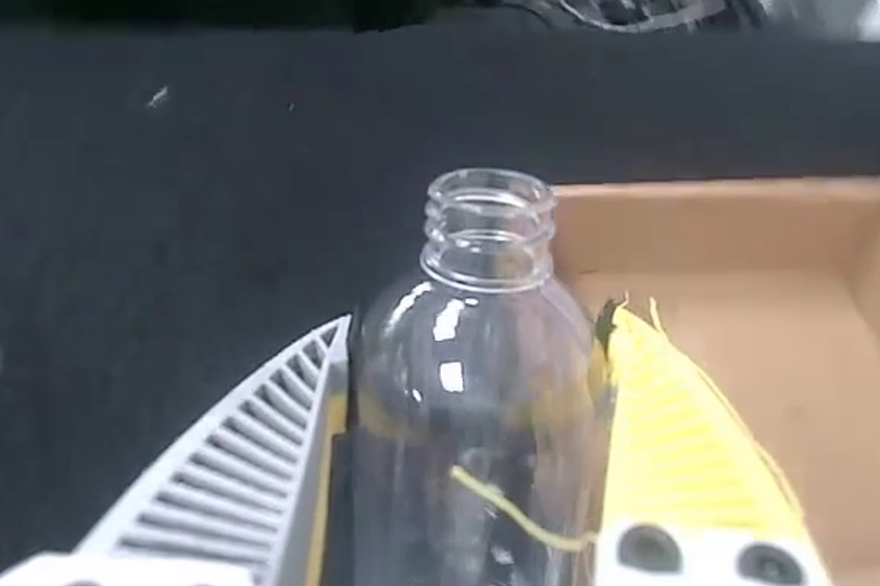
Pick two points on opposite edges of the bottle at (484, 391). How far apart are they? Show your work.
Physical span ~ 3.9 cm
Edges: (355, 393), (596, 391)
Span in the image = sqrt((596 - 355)**2 + (393 - 391)**2) = 241 px
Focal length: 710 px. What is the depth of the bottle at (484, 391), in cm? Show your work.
Depth = focal length * physical span / span in the image = 710 * 3.9 / 241 = 11.5 cm
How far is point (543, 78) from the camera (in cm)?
42.9
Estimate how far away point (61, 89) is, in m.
0.419
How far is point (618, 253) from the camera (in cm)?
32.5
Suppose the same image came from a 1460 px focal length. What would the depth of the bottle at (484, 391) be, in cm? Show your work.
Depth = focal length * physical span / span in the image = 1460 * 3.9 / 241 = 23.6 cm
